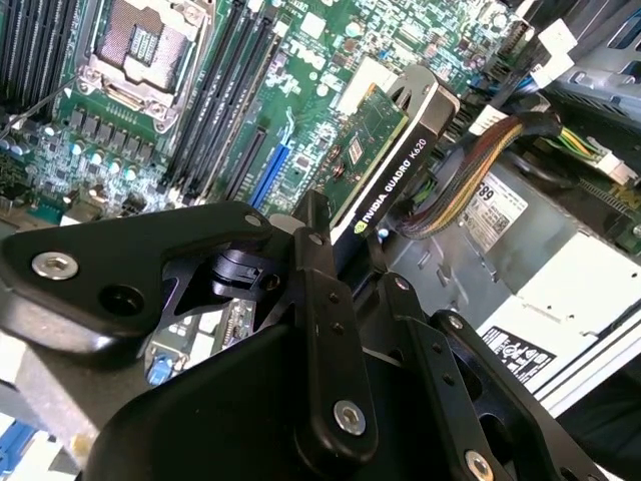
Note to self: check how much farther the point at (194, 346) is from the camera than the point at (622, 353). Answer: 5.3 cm more distance.
Relative to the camera, is the point at (316, 241) farther off than the point at (305, 126)? Reply YES or NO. Answer: NO
The point at (379, 154) or the point at (296, 159), farther from camera? Answer: The point at (296, 159) is further away.
Checking: how far is the point at (194, 346) from the point at (341, 225)? Answer: They're about 19.2 cm apart.
Quick check: how far is the point at (622, 353) from the point at (296, 159)? Answer: About 24.7 cm, straight-line.
Along the viewing direction, how far away is the point at (341, 225)? Answer: Somewhere near 13.0 cm.
